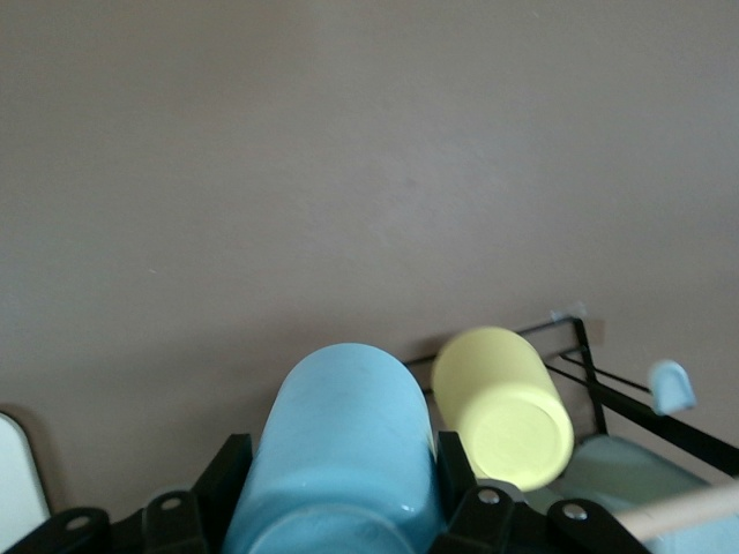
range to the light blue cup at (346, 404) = 14.5 cm
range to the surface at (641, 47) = 38.1 cm
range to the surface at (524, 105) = 37.5 cm
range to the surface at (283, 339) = 36.7 cm
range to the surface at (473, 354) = 26.3 cm
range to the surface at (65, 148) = 34.5 cm
